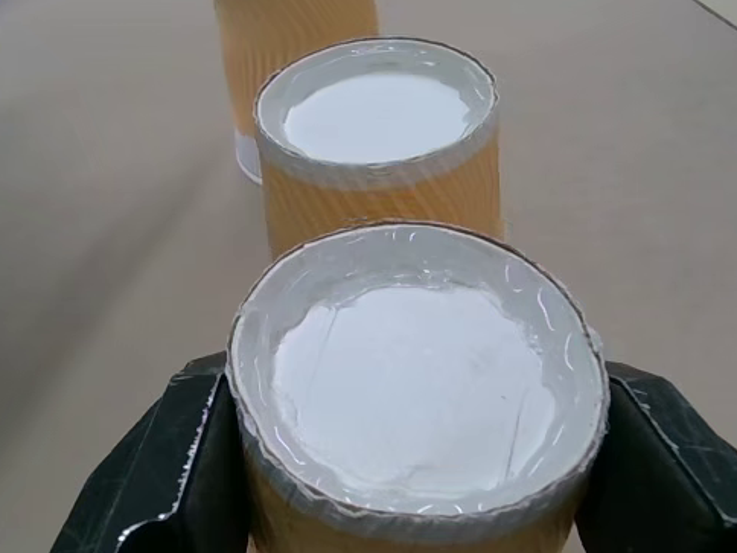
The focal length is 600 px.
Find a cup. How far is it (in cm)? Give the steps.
Pixel: (419, 380)
Edge pixels: (229, 360), (583, 482)
Size in the image = sqrt((583 - 229)^2 + (482 - 360)^2) = 374 px
True size: about 4.8 cm
Depth = focal length * true size / size in the image = 600 * 4.8 / 374 = 7.7 cm
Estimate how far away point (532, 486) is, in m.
0.07
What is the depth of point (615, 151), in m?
0.25
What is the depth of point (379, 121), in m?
0.13
